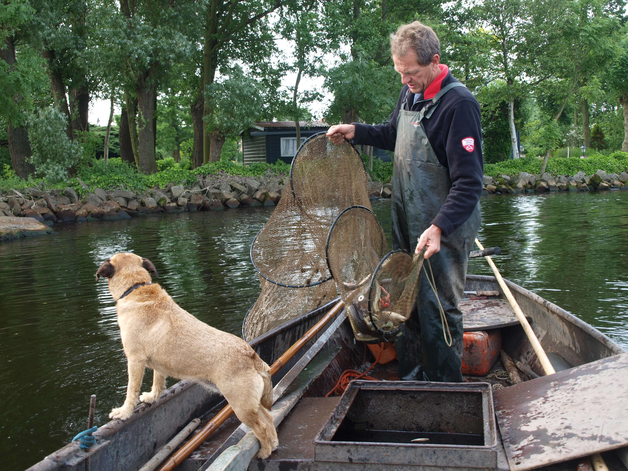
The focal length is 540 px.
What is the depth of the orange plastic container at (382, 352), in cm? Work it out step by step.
Opposite edges: (366, 345), (395, 345)
Actual size: about 30.3 cm
Size in pixels = 395 - 366 = 29 px
Distance = focal length * actual size / size in pixels = 540 * 30.3 / 29 = 564.2 cm
